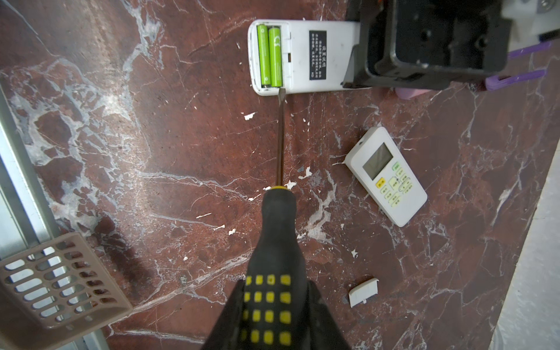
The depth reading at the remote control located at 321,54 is 18 cm.
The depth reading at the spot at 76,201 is 17 cm.
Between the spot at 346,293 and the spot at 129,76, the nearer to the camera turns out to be the spot at 129,76.
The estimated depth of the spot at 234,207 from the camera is 21 cm.
